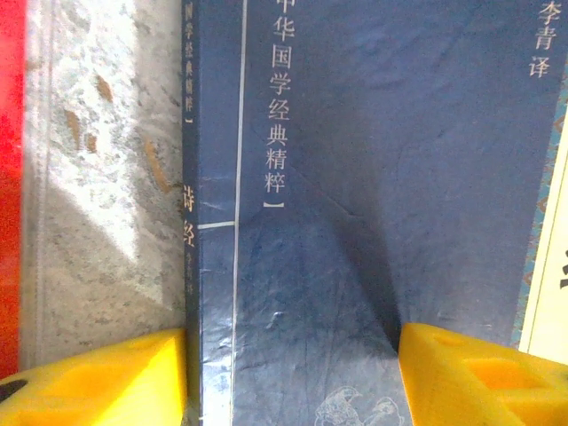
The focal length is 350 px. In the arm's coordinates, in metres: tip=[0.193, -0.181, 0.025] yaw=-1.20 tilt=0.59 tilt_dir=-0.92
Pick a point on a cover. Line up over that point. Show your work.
Cover: at (367, 138)
Spot straight below the gripper: (293, 344)
Gap right in the image ~ 0.017 m
Gap up in the image ~ 0.054 m
Image right, in the arm's axes = (cos(yaw), sin(yaw)) = (cos(-1.20), sin(-1.20)) = (0.362, -0.932)
Image up, in the arm's axes = (-sin(yaw), cos(yaw)) = (0.932, 0.362)
Move = gap right * image right + gap up * image up = 0.017 * (0.362, -0.932) + 0.054 * (0.932, 0.362) = (0.056, 0.004) m
Target = tip + move = (0.193, -0.181) + (0.056, 0.004) = (0.249, -0.177) m
Length of the move = sqrt(0.056**2 + 0.004**2) = 0.056 m
Already lined up (within 0.02 m)? 0.056 >= 0.02, so no
